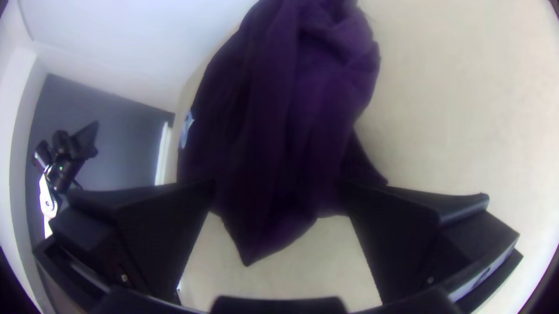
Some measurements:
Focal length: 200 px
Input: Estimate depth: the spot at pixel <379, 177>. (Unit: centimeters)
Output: 12.0 centimeters
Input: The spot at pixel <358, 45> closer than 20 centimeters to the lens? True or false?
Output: true
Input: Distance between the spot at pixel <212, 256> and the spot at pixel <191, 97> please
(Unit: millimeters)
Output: 484 millimeters
